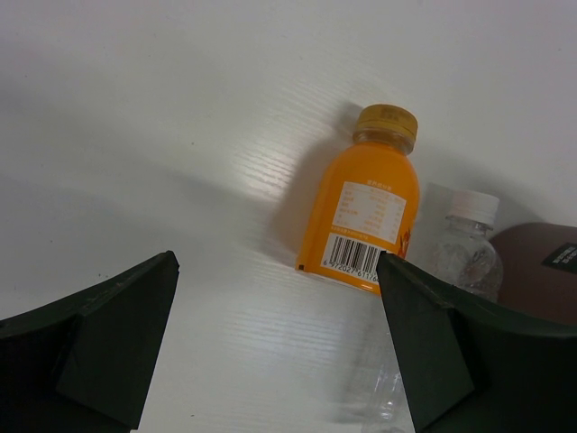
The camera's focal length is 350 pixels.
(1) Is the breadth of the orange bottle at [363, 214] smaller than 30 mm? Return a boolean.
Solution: False
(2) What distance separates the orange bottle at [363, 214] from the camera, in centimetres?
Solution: 19.6 cm
